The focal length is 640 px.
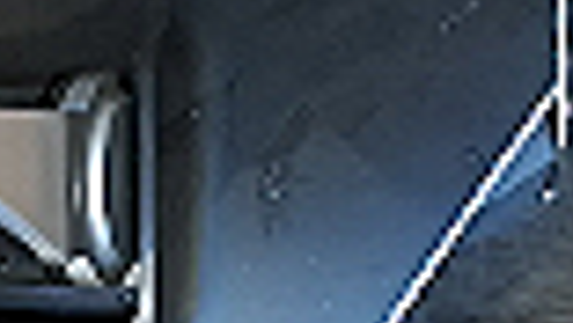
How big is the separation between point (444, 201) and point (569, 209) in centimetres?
30.9

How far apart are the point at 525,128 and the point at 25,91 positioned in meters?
0.282

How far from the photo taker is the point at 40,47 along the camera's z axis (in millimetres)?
447

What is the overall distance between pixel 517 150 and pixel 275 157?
134 mm

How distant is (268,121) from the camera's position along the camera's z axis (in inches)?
15.87

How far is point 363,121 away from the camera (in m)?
0.399

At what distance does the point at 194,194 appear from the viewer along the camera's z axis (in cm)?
40.1

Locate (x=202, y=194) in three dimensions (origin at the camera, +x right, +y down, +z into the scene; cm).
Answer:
(-5.3, 2.1, 40.1)

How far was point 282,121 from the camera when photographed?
1.321ft

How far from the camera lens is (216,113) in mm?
406

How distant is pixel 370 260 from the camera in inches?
15.40

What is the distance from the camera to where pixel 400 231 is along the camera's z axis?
39.2 centimetres

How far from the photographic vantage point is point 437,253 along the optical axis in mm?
389

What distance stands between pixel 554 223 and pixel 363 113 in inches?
13.00

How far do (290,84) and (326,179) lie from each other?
0.206 ft

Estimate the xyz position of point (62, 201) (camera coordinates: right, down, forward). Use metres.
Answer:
(-0.109, 0.020, 0.299)

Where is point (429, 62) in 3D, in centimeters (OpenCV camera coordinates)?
(8.0, -5.7, 40.0)

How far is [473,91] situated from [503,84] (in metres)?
0.016
